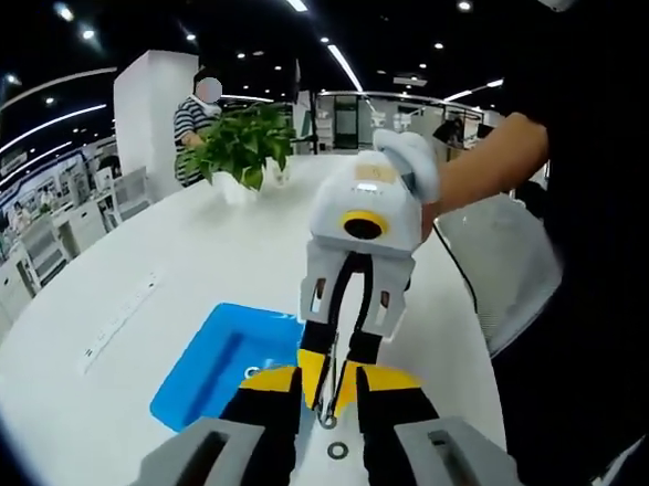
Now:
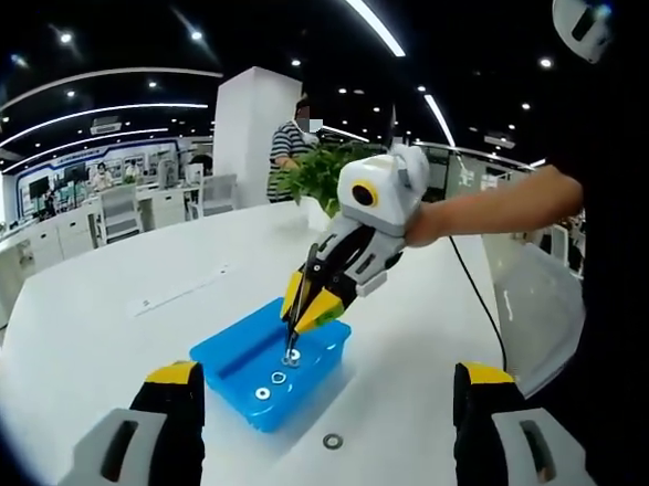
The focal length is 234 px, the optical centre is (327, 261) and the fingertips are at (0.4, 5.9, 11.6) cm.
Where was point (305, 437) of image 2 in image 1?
[308, 455]
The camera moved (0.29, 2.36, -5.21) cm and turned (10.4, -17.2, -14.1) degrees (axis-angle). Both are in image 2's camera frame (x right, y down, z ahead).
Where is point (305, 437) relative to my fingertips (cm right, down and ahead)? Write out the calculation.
Same point in image 1: (308, 455)
Lens distortion: too large to triangulate
Estimated depth ≈ 18.7 cm
Right of the camera ≈ -2.2 cm
Down from the camera ≈ 17.9 cm
From the fingertips = (right, down, depth) − fingertips = (-2.2, 17.9, 18.7) − (0.4, 5.9, 11.6) = (-2.6, 12.0, 7.1) cm
Is that point where the fingertips would close? no
